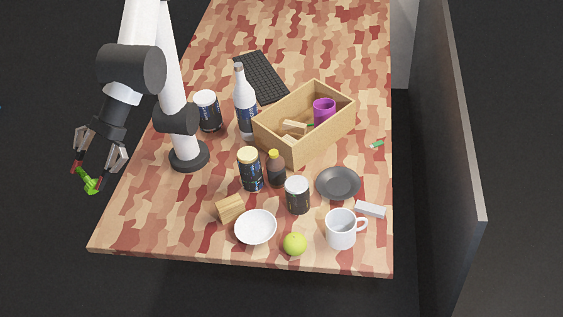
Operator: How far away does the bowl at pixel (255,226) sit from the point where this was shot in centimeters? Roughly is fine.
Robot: 139 cm
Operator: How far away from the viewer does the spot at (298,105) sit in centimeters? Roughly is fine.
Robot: 169 cm
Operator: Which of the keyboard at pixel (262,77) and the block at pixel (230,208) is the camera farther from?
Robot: the keyboard
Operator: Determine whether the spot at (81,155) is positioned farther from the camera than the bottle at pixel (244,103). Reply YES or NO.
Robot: NO
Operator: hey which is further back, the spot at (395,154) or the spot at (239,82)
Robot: the spot at (395,154)
